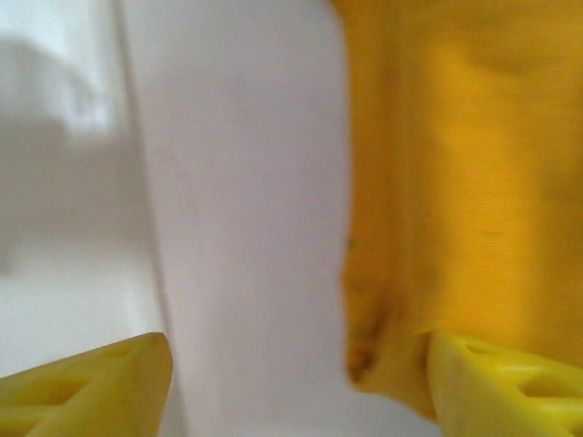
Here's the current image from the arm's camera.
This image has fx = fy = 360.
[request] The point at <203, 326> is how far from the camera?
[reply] 26.6 cm
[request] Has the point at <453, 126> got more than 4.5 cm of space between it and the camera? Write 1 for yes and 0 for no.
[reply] 1
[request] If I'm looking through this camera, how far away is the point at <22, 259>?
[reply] 26.1 cm
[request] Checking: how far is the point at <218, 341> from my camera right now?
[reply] 25.4 cm
